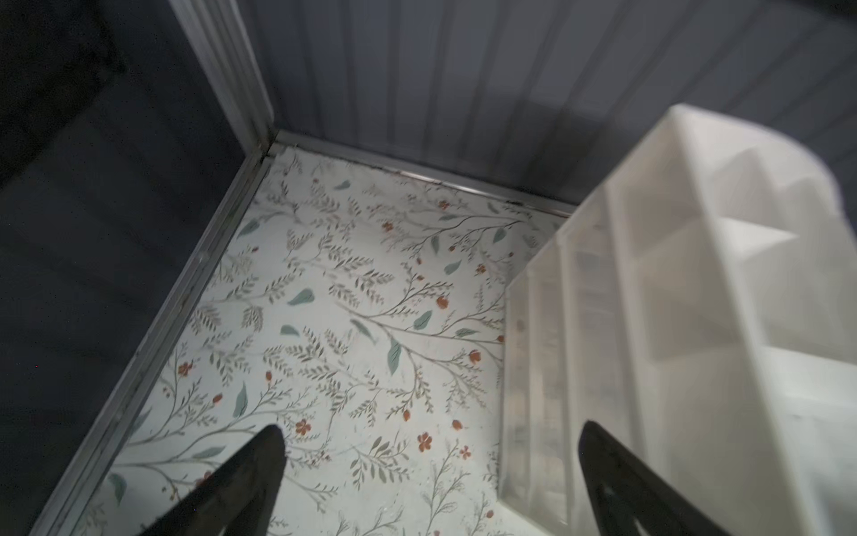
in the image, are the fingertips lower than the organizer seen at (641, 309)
Yes.
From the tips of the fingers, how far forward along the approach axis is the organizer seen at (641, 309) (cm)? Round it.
I'd say 9 centimeters.
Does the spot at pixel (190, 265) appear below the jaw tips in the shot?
No.
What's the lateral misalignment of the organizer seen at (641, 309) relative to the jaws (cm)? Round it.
About 13 centimeters right.
